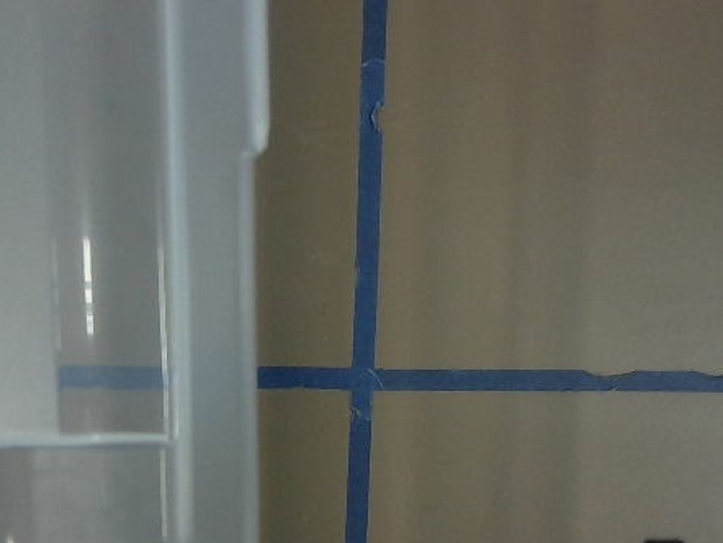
depth of the surface at (300, 345)	13.1 in.
the surface at (291, 185) / the surface at (421, 58) distance	3.0 in.
the surface at (303, 453) depth	13.3 in.
distance from camera to the surface at (421, 58)	12.6 in.
real distance the surface at (136, 249) to the surface at (278, 149)	2.9 in.
spatial distance the surface at (303, 453) to the surface at (300, 345)	2.0 in.
distance from camera to the surface at (136, 249)	12.5 in.
